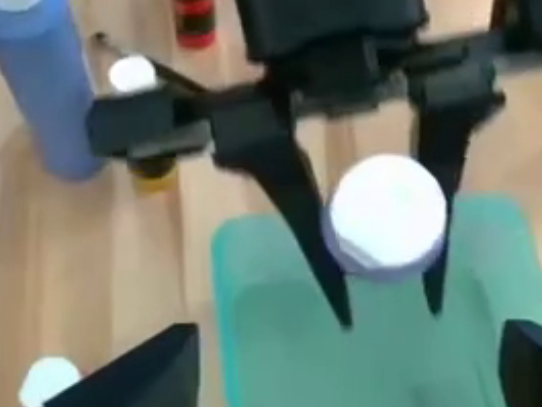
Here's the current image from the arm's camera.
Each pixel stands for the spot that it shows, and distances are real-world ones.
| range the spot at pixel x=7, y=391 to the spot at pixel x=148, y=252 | 12.0 cm |
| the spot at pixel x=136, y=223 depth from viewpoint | 45.8 cm |
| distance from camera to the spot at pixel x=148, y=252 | 44.6 cm |
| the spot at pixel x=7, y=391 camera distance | 39.4 cm |
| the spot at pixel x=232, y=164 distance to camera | 22.5 cm |
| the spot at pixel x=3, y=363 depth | 40.4 cm |
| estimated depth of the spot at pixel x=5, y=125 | 50.4 cm |
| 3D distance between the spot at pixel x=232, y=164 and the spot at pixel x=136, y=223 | 24.8 cm |
